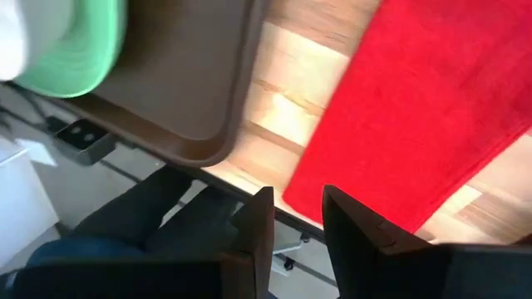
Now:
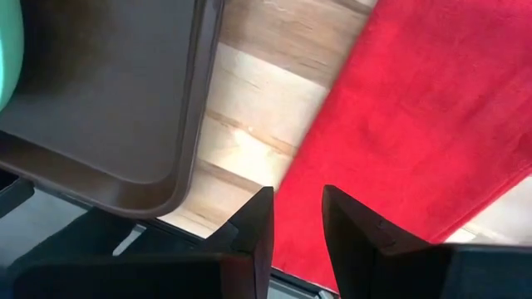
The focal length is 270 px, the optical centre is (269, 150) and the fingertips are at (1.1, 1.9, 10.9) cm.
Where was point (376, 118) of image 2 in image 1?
[389, 83]
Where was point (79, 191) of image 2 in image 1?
[152, 142]
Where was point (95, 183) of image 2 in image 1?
[164, 138]
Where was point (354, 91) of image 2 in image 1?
[371, 59]
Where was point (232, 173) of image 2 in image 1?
[270, 131]
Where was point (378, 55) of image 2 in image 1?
[390, 28]
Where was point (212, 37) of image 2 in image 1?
[260, 17]
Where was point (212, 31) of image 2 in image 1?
[260, 12]
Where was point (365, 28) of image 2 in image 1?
[379, 5]
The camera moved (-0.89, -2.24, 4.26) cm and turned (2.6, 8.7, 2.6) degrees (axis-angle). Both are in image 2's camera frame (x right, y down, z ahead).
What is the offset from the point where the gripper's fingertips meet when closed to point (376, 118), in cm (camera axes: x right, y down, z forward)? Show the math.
In image 1: (389, 83)
Lens distortion: small
Corrected for the turn = (389, 83) rotated by (-2.6, -8.7, -2.6) degrees = (339, 95)
Disparity in x = 339 - 376 = -37 px
Pixels from centre = 339 - 269 = 70 px
Depth = (focal length * move right - pixels from centre * move ahead) / disparity = (270 * (-0.89) - 70 * 4.26) / (-37) = (-240.3 - 298.2) / (-37) = -538.5 / (-37) = 14.6 cm
Right of the camera = (x - centre x) * depth / focal length = (376 - 269) * 14.6 / 270 = 5.8 cm
Down from the camera = (y - centre y) * depth / focal length = (118 - 150) * 14.6 / 270 = -1.7 cm
Offset = (right, down, depth) - fingertips = (5.8, -1.7, 14.6) - (1.1, 1.9, 10.9) = (4.7, -3.6, 3.7) cm
Is that point where the fingertips would close? no
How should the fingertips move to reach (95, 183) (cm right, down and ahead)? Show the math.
In image 1: (164, 138)
Lens distortion: small
Corrected for the turn = (164, 138) rotated by (-2.6, -8.7, -2.6) degrees = (113, 156)
Disparity in y = 156 - 183 = -27 px
Pixels from centre = 156 - 150 = 6 px
Depth = (focal length * move down - pixels from centre * move ahead) / disparity = (270 * (-2.24) - 6 * 4.26) / (-27) = (-604.8 - 25.56) / (-27) = -630.36 / (-27) = 23.3 cm
Right of the camera ≈ -15.2 cm
Down from the camera ≈ 2.9 cm
Offset = (right, down, depth) - fingertips = (-15.2, 2.9, 23.3) - (1.1, 1.9, 10.9) = (-16.3, 1.0, 12.4) cm
Is that point where the fingertips would close? no
